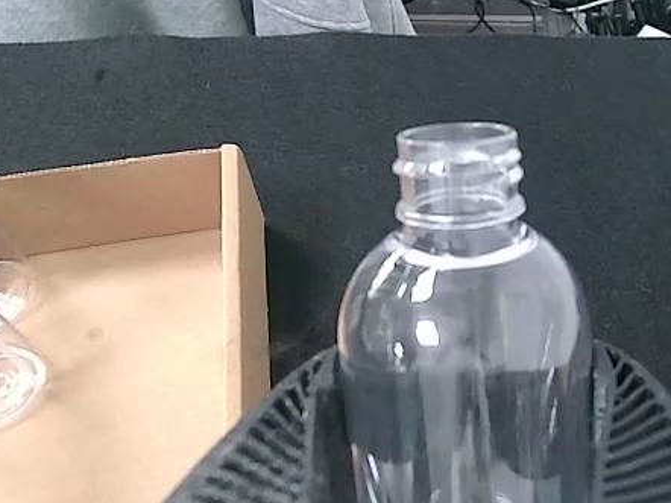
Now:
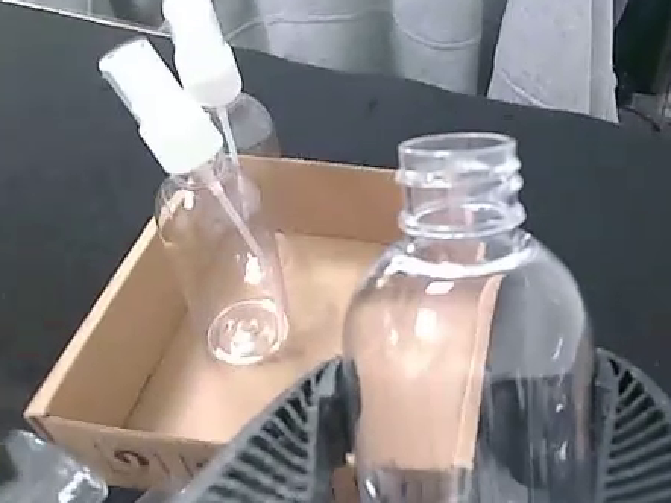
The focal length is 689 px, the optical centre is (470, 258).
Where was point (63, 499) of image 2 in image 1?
out of view
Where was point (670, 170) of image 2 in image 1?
[457, 74]
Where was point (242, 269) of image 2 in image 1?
out of view
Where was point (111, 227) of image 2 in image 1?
out of view
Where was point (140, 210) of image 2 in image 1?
out of view
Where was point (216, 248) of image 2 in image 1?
out of view
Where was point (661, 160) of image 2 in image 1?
[446, 64]
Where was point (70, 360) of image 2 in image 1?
out of view
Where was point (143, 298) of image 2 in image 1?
out of view
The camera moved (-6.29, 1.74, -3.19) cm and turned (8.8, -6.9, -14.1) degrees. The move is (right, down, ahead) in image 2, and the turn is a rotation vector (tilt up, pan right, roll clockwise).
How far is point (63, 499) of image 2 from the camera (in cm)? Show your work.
Same point in image 1: out of view, so can't triangulate
Estimated depth ≈ 26.2 cm
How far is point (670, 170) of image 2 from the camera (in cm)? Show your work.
Same point in image 1: (457, 74)
Lens distortion: small
With the camera's turn undone = (457, 74) rotated by (-8.8, 6.9, 14.1) degrees = (570, 194)
Shift in x = 570 − 670 = -100 px
Pixels from centre = 570 − 470 = 100 px
Depth = (focal length × move right − pixels from centre × move ahead) ÷ shift = (689 × (-6.29) − 100 × (-3.19)) ÷ (-100) = (-4333.81 − (-319)) ÷ (-100) = -4014.81 ÷ (-100) = 40.1 cm
